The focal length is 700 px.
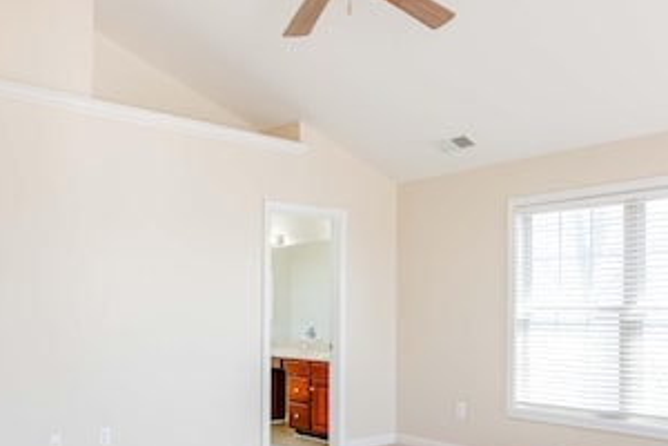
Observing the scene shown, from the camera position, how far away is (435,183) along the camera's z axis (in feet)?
20.4

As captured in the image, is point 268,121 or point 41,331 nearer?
point 41,331

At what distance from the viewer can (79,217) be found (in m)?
4.60

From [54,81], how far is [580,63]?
131 inches

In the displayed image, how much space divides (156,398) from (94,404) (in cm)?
45

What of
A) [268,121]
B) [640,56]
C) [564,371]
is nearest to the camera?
[640,56]

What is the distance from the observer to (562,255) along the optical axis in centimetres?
527

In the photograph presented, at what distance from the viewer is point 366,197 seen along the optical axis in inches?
249

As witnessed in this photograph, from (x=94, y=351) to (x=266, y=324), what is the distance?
1369mm

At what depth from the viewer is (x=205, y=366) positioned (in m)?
5.12

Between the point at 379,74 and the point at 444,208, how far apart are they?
1.56m

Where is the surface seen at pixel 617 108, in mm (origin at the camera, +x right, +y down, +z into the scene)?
(1852, -727, 4624)

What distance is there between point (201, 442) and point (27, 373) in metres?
1.35

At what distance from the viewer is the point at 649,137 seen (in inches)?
188

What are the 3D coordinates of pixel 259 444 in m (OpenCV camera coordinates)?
(-0.58, 1.75, 5.31)

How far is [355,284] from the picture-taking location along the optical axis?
6.16 meters

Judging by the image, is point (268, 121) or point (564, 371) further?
point (268, 121)

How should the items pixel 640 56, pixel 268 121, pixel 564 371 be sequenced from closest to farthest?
pixel 640 56 < pixel 564 371 < pixel 268 121

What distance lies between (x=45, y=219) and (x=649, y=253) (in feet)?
13.1

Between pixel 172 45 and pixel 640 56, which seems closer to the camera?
pixel 640 56

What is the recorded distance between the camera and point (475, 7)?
4.13 m

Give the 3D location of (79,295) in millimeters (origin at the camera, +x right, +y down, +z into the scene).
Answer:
(-1651, 485, 4544)

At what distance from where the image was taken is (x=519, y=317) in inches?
215
